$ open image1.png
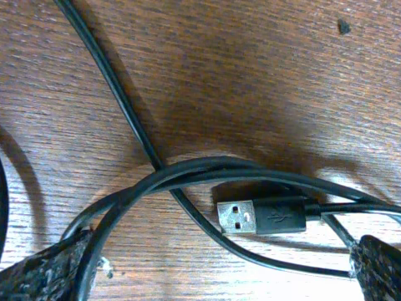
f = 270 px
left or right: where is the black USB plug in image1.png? right
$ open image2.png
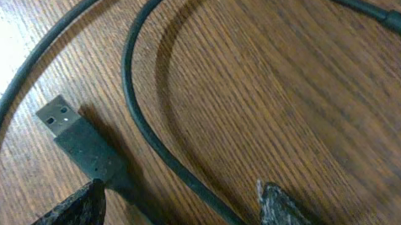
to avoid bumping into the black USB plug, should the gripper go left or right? right
